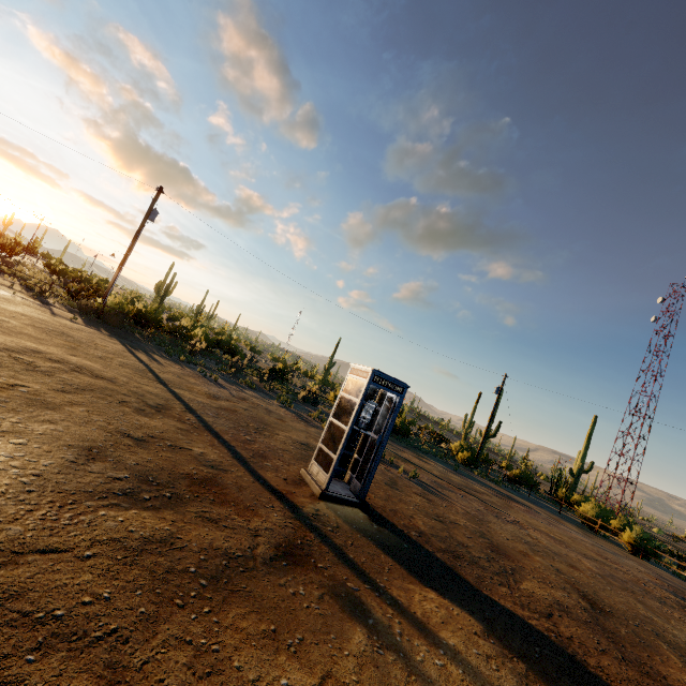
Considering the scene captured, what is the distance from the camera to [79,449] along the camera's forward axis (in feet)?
14.9

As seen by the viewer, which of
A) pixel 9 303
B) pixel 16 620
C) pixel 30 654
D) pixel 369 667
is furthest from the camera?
pixel 9 303

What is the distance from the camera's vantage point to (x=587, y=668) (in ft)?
15.0

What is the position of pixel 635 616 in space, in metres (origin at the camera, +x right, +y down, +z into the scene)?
(6.39, 5.99, 7.51)

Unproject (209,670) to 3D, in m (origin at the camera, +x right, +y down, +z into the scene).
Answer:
(-0.92, 2.25, 2.36)

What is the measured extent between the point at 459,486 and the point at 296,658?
15.3 metres

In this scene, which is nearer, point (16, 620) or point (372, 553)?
point (16, 620)

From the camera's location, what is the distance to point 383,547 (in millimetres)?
5648

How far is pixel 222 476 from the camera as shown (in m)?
5.71

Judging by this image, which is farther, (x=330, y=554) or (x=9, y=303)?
(x=9, y=303)

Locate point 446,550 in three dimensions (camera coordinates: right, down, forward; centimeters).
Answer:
(202, 404, 669)

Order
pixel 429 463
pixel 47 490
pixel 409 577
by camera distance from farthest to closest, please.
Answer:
1. pixel 429 463
2. pixel 409 577
3. pixel 47 490

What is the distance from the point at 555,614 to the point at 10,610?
7407mm

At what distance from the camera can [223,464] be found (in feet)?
20.4

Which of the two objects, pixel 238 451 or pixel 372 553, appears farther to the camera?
pixel 238 451

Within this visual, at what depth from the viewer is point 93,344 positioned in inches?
452

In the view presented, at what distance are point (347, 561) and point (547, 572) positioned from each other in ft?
20.7

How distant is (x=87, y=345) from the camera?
1091 centimetres

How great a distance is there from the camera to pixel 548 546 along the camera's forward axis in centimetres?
1100

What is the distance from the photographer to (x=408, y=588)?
4.62m

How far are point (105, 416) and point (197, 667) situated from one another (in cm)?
494

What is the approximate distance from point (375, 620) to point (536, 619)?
3.43m

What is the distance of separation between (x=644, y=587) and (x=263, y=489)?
42.6 feet
